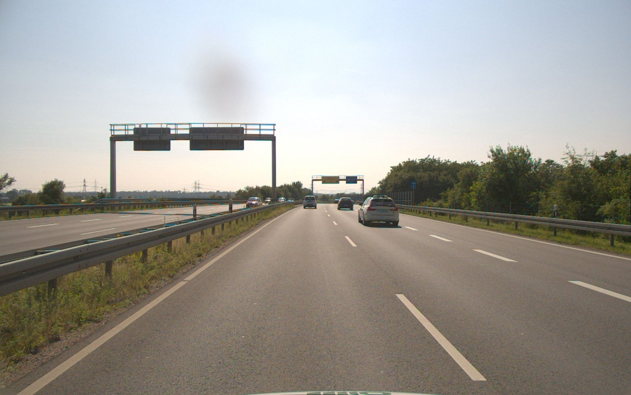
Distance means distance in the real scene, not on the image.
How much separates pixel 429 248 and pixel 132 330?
37.8 ft

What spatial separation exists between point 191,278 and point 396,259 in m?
5.47

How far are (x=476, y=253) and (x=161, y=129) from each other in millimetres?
41342

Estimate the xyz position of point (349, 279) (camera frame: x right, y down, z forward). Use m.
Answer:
(0.55, 1.52, 9.97)

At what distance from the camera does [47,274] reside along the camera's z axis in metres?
5.95

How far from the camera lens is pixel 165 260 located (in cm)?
1141

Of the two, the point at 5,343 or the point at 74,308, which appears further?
the point at 74,308

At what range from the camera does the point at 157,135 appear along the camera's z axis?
50.6 meters

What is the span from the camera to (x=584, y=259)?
14195mm

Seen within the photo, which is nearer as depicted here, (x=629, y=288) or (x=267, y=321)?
(x=267, y=321)

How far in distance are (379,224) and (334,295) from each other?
2139 cm

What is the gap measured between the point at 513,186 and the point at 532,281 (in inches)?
920

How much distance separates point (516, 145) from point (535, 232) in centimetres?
1089

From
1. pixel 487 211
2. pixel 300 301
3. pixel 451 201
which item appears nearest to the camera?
pixel 300 301

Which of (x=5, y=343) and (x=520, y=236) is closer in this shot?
(x=5, y=343)

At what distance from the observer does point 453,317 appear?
696 centimetres

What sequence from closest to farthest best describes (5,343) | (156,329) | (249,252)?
(5,343) → (156,329) → (249,252)

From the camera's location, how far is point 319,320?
21.7 feet

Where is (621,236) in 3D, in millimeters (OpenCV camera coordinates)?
(10881, 1460, 19194)

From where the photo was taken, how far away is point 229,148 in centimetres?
5156

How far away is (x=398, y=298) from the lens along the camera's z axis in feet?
26.8

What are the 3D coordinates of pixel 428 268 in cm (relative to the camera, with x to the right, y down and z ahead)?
(237, 156, 1167)

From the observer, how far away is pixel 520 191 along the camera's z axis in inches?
1242
